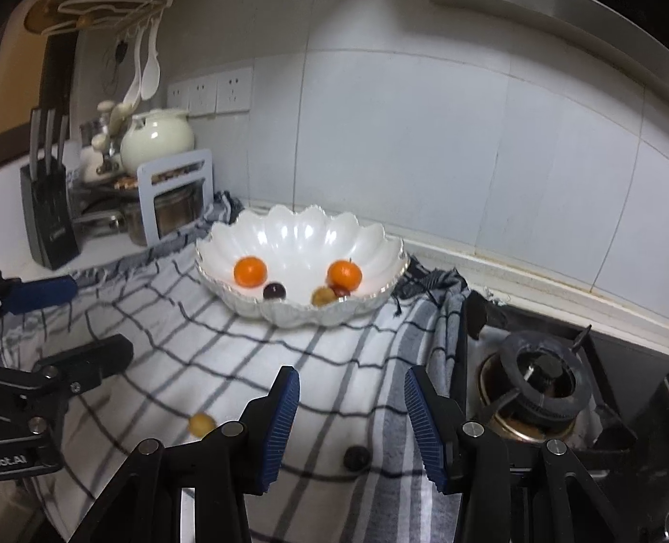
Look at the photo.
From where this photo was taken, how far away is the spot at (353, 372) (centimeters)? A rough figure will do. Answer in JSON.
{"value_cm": 28}
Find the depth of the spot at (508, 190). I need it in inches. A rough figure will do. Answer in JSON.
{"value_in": 16}
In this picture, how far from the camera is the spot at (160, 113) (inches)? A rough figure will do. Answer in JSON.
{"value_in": 17}
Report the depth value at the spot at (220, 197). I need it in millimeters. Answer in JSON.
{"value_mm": 550}
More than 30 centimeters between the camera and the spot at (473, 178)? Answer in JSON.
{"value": true}
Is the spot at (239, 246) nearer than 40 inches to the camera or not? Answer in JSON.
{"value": true}
